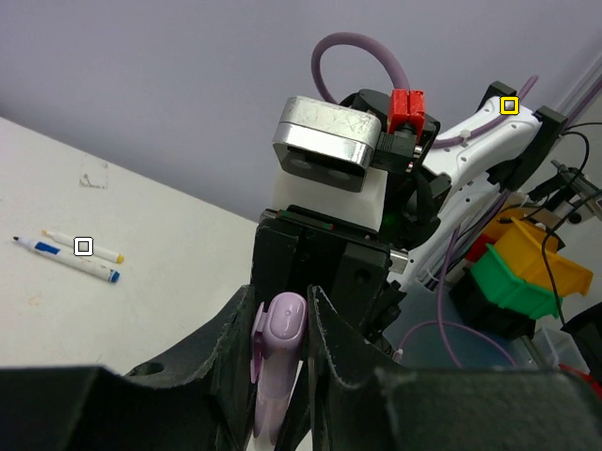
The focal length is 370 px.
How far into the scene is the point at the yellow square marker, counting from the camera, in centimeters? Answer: 40.9 cm
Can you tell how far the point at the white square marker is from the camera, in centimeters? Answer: 51.0 cm
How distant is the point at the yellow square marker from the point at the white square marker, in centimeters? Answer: 57.5 cm
